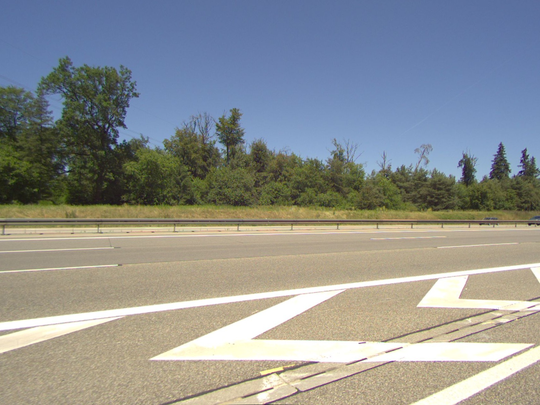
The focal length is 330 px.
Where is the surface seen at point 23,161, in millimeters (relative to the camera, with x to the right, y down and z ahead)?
(-37214, -5983, 49647)

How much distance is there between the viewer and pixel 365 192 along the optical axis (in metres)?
78.1

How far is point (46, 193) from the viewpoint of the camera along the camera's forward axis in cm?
6307

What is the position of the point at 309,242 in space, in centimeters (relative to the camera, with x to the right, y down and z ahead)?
(157, 153, 1332)

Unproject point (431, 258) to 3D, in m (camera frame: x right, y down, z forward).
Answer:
(4.70, 1.56, 9.72)

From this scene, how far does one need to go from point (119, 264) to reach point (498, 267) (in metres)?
9.29

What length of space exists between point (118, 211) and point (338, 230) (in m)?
31.4

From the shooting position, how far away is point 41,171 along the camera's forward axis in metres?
53.1

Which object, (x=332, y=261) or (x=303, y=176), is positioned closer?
(x=332, y=261)

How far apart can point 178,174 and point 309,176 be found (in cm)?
3081

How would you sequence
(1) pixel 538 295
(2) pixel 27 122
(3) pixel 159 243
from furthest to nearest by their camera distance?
(2) pixel 27 122 → (3) pixel 159 243 → (1) pixel 538 295

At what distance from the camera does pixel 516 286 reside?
6.36 meters

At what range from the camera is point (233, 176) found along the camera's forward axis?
64133 millimetres

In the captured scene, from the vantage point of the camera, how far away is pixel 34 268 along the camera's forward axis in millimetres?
7366

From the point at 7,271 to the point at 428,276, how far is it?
9.05 meters

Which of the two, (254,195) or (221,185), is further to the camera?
(254,195)

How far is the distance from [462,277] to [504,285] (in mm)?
825

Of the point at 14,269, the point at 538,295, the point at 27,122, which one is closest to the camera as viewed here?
the point at 538,295

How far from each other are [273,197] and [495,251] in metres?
63.2

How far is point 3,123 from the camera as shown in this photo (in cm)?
6003

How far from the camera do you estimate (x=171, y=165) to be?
2472 inches

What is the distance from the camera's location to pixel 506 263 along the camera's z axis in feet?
29.4

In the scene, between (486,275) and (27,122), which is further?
(27,122)
